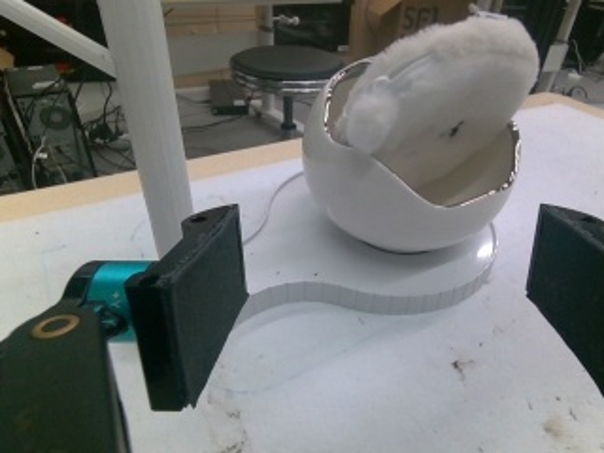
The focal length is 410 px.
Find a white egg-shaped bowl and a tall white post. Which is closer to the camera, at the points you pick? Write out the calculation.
White egg-shaped bowl: at (404, 201), depth ≈ 21.3 cm
Tall white post: at (148, 123), depth ≈ 16.1 cm
Compare the depths: 16.1 < 21.3
Closer to the camera: tall white post
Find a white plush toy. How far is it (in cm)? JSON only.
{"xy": [442, 89], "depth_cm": 19.1}
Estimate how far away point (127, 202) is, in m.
0.311
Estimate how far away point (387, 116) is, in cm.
18.9
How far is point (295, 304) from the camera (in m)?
0.244
